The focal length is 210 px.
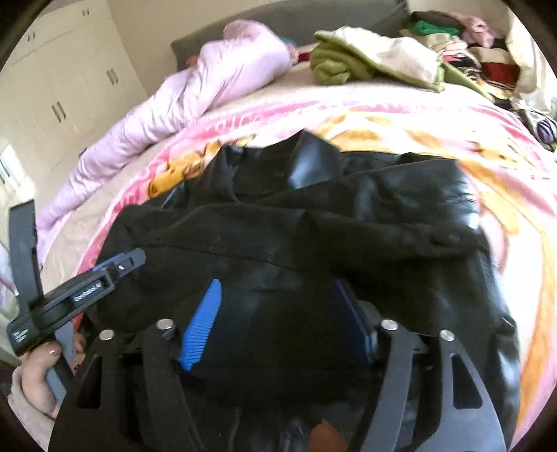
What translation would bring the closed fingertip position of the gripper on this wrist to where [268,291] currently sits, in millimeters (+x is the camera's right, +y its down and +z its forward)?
(-7, 9, 20)

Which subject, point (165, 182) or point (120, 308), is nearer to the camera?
point (120, 308)

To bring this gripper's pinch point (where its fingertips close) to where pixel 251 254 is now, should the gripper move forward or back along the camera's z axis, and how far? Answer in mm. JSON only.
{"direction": "forward", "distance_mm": 38}

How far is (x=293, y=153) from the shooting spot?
0.23m

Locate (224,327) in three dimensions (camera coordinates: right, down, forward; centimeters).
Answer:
(-3.7, 7.0, 13.8)

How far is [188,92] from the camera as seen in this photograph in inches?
23.28

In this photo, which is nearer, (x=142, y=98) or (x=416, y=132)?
(x=416, y=132)

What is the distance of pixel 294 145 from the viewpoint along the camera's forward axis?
262 millimetres

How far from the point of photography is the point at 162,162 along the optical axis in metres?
0.42

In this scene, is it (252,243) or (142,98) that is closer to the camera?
(252,243)

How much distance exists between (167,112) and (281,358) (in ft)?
2.54

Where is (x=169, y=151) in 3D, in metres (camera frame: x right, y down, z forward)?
(-0.256, -0.184, 0.441)

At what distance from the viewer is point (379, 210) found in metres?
0.15

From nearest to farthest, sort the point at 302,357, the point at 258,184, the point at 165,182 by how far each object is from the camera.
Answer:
the point at 302,357, the point at 258,184, the point at 165,182

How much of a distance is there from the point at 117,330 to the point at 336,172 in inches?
10.94

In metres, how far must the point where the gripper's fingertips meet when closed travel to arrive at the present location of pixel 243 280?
0.04

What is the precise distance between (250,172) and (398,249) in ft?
0.64

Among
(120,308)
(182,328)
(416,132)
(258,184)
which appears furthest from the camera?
(416,132)

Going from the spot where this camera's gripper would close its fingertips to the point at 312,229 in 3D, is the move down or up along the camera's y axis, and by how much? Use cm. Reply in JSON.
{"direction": "up", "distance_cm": 3.5}

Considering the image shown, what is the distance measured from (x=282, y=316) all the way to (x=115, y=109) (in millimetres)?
2661

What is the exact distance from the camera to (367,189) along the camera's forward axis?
16.6cm

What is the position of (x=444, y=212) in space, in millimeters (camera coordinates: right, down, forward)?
(131, -12, 129)

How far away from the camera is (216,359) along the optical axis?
12.4cm

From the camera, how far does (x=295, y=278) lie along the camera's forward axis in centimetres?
15.0

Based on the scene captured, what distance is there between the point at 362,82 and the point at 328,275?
0.70 meters

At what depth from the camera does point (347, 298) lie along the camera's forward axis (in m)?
0.09

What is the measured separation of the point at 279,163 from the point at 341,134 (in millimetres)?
134
